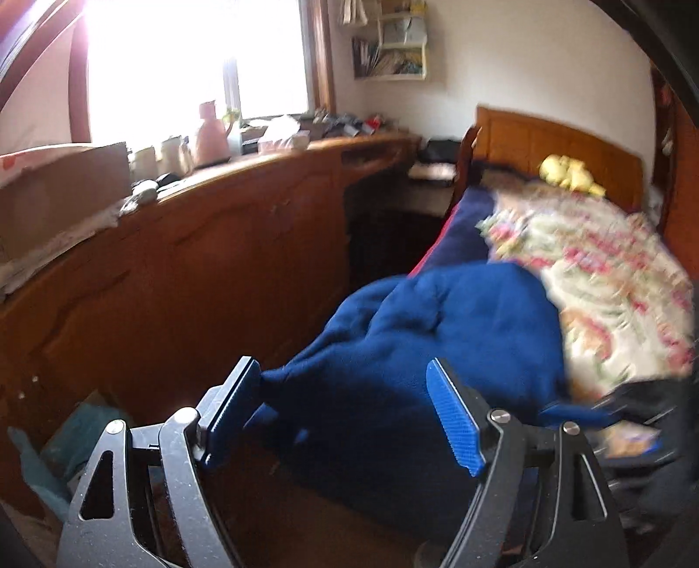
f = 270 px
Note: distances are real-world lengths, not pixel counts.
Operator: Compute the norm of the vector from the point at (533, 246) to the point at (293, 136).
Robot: About 74.6 cm.
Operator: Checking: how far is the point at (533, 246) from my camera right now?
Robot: About 60.8 cm.
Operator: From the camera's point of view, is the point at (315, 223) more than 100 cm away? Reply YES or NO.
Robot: NO.
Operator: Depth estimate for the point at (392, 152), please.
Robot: About 128.9 cm.
